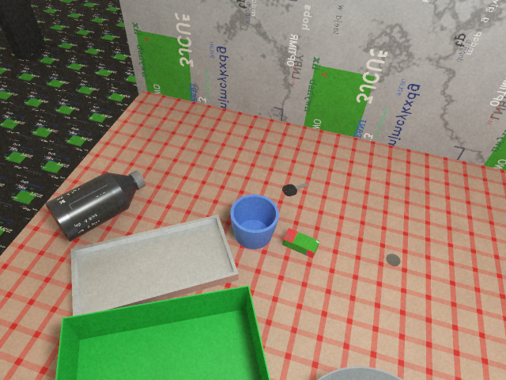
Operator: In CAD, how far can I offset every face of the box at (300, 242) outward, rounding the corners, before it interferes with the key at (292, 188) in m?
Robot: 0.081
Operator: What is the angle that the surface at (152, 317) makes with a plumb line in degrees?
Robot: 0
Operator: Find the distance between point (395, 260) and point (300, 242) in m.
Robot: 0.150
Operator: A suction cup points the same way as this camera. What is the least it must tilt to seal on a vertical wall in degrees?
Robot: 48
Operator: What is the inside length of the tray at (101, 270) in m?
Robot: 0.213
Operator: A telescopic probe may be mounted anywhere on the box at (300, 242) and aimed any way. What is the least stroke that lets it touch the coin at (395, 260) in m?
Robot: 0.106
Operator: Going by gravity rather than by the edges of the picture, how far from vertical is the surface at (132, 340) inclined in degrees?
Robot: 90
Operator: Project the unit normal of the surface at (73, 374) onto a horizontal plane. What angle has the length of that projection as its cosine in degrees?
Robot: 1
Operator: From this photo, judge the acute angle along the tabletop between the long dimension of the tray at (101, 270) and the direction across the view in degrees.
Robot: 18
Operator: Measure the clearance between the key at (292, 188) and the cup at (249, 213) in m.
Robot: 0.069
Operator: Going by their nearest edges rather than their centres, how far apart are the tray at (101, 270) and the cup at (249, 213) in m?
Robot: 0.014
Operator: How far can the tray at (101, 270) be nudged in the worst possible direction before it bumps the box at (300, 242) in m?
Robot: 0.083
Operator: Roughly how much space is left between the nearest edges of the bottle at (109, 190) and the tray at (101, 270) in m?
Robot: 0.012
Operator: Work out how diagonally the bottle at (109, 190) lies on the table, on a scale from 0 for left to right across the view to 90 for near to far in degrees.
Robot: 42
